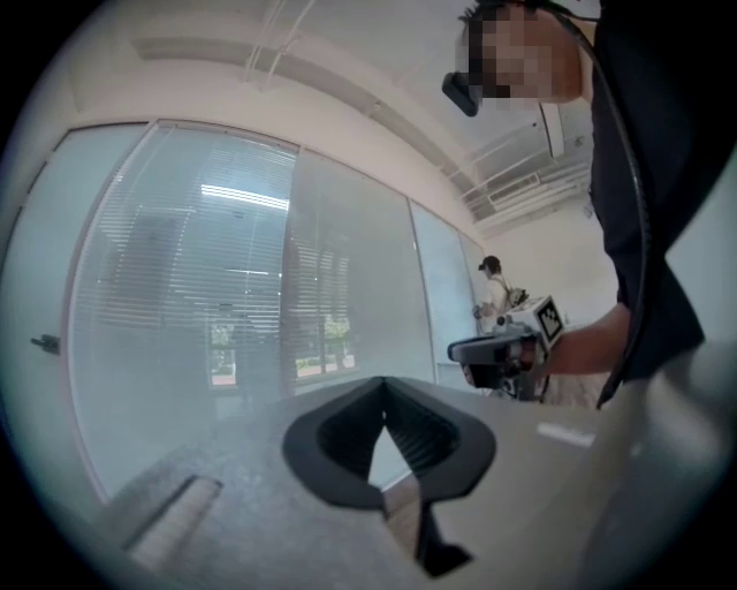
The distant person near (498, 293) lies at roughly 4 ft from the camera.
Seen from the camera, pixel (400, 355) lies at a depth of 3 ft.
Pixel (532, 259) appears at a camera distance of 7 ft.
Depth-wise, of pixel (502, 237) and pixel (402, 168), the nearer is pixel (402, 168).
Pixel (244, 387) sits 2 ft from the camera.
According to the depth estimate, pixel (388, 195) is 4 ft from the camera.
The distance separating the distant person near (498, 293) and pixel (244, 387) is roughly 6 ft.
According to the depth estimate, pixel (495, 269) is 5 ft from the camera.
